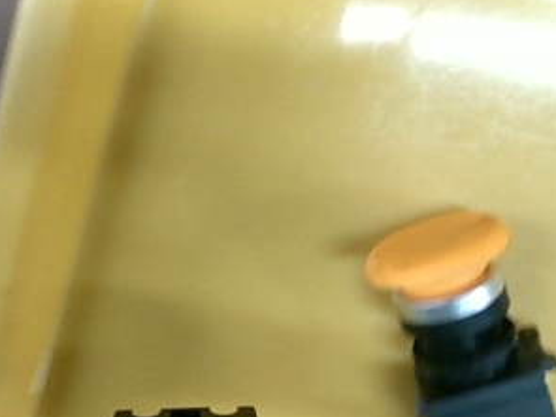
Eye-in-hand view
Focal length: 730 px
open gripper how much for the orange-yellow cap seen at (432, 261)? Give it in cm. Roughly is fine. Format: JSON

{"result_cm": 4}

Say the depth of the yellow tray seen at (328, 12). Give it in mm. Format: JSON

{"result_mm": 197}

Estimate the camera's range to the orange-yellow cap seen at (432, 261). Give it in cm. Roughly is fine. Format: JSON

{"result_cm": 18}

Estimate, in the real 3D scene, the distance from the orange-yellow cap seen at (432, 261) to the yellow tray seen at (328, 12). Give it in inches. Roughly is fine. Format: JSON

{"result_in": 3}

